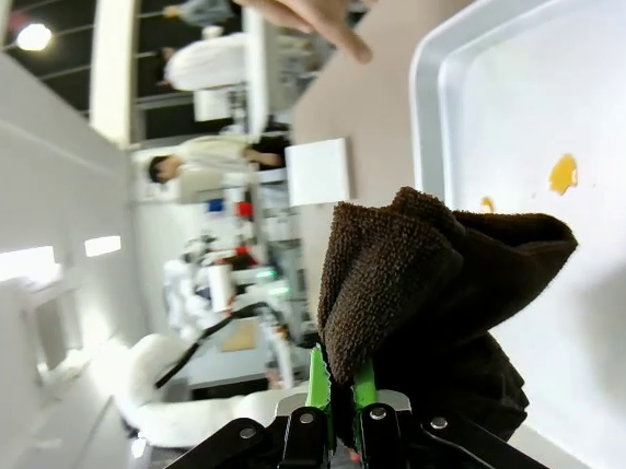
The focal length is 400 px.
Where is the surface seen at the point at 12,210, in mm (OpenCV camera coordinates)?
(-2153, -198, 2293)

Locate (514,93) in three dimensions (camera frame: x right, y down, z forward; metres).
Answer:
(0.153, -0.110, 0.267)

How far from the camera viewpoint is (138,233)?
5934mm

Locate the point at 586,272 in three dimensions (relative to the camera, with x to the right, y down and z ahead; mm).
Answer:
(178, 23, 218)

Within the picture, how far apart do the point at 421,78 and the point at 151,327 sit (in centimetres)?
641.7

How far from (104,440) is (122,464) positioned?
48.5 centimetres

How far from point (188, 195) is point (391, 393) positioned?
642.7 centimetres

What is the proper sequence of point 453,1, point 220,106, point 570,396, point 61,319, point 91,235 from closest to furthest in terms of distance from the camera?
1. point 570,396
2. point 453,1
3. point 61,319
4. point 91,235
5. point 220,106

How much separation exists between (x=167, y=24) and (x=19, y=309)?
510.1 centimetres

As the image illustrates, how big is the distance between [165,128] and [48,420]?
5.12 meters

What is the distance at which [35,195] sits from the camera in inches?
105.53

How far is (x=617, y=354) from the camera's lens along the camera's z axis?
18.9 centimetres

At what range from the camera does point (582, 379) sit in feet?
0.72

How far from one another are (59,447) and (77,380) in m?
0.76

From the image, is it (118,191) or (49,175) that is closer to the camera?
(49,175)

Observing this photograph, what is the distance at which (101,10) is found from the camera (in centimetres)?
497.8

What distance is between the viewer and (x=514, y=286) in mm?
124

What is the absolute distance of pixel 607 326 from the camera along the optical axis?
0.651ft

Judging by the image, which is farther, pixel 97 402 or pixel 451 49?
pixel 97 402

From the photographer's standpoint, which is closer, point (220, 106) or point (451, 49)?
point (451, 49)

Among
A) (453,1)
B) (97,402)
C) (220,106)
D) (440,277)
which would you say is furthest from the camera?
(220,106)

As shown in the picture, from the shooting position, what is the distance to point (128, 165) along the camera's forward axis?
5.86 meters

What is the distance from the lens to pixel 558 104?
0.22 m
